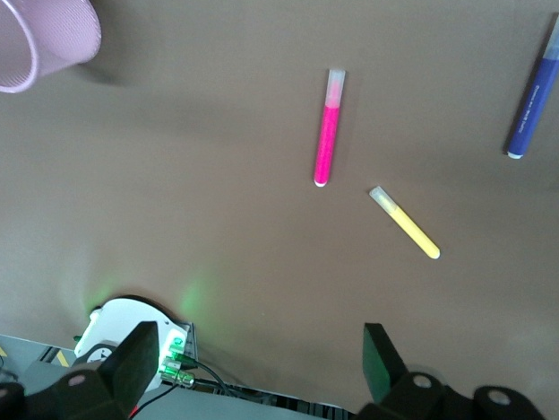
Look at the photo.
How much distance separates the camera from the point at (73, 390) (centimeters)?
9.9 centimeters.
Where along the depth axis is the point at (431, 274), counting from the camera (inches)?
18.8 inches.
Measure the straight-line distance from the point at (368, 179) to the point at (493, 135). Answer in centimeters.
13.6 centimeters.
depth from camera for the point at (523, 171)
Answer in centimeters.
37.5 centimeters.
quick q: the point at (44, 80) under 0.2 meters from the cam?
Nope.
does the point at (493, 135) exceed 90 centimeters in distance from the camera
Nope.
